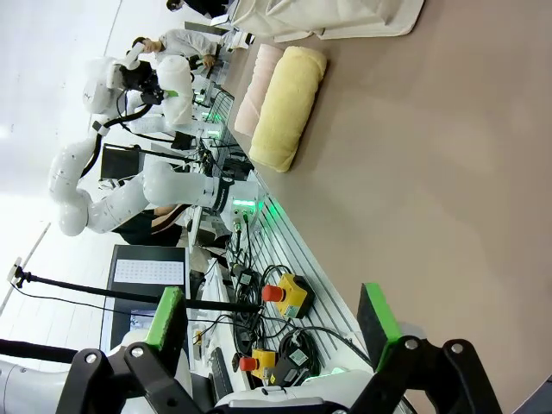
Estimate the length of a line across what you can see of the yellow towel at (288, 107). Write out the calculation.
True size ≈ 7.8 cm
Edges: (265, 99), (308, 115)
Apparent size = √((308 − 265)² + (115 − 99)²) = 46 px
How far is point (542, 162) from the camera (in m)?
0.163
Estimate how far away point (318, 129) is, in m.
0.484
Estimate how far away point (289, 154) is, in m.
0.530
